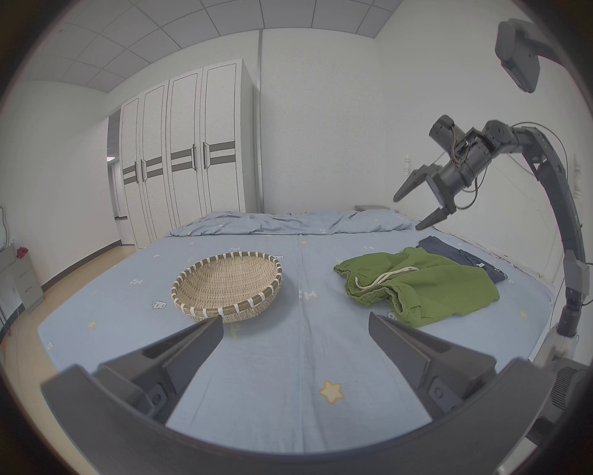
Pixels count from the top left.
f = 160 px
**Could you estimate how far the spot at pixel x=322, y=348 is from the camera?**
25.9 centimetres.

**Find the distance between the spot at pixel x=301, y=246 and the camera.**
71.9 centimetres.

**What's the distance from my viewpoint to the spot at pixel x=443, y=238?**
76.8 centimetres.

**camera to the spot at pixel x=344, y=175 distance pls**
181.8 centimetres.

